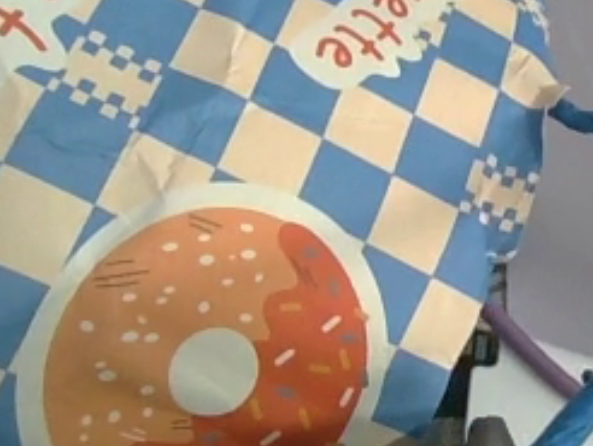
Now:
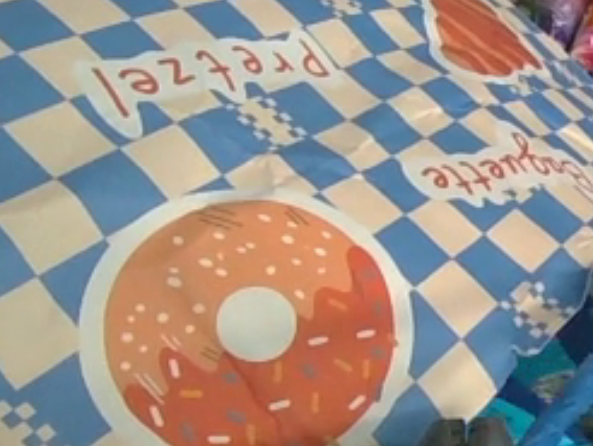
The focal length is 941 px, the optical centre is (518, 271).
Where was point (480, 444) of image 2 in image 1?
on the gripper
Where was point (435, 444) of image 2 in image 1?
on the gripper
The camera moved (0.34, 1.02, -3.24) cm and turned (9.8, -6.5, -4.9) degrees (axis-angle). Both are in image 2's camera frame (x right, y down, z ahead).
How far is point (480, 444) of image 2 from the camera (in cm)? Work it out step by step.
In image 1: it moves with the camera, so can't triangulate
Depth ≈ 12.4 cm
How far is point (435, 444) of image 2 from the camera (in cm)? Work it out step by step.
In image 1: it moves with the camera, so can't triangulate
Depth ≈ 12.4 cm
